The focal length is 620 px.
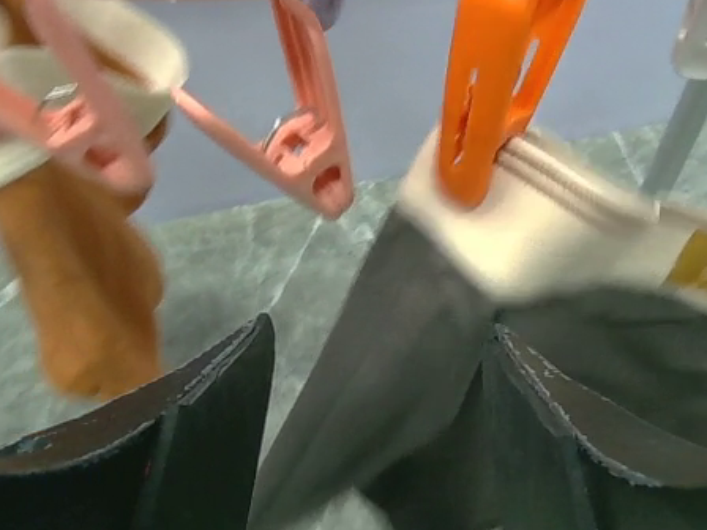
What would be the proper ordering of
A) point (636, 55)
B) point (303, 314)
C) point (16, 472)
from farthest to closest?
point (636, 55) > point (303, 314) > point (16, 472)

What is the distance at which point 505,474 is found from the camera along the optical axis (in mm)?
118

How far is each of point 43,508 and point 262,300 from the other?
482mm

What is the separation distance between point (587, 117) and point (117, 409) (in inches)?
26.97

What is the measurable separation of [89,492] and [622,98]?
28.55 inches

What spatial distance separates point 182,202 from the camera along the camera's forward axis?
1.957ft

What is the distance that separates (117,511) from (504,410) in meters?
0.07

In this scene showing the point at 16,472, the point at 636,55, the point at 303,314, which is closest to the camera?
the point at 16,472

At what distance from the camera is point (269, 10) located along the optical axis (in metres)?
0.49

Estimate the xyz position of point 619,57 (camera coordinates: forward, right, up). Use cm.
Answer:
(63.1, 28.2, 22.0)

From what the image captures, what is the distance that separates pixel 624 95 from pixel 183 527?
70.6 cm

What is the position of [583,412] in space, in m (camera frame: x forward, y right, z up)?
(0.088, 0.034, -0.022)

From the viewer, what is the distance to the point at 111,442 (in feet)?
0.26

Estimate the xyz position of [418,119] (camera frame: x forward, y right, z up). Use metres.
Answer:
(0.612, 0.066, 0.145)

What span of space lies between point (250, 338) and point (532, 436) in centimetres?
6.3

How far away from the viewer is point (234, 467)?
0.12 metres

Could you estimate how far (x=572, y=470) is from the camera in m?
0.07

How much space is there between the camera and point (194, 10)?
478mm

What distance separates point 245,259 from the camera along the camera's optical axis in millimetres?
568

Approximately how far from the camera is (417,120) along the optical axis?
0.61m

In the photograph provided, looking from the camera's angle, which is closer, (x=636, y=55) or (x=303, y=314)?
(x=303, y=314)

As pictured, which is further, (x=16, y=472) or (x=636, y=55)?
(x=636, y=55)
